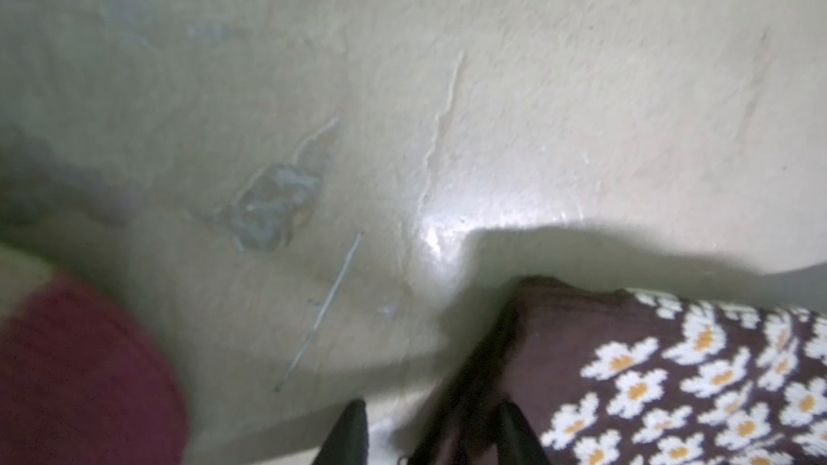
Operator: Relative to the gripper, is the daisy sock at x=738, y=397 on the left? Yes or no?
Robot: no
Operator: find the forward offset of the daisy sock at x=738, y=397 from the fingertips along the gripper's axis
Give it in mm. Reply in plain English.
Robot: Along the tool axis, the daisy sock at x=738, y=397 sits beyond the tool tip by 21 mm.
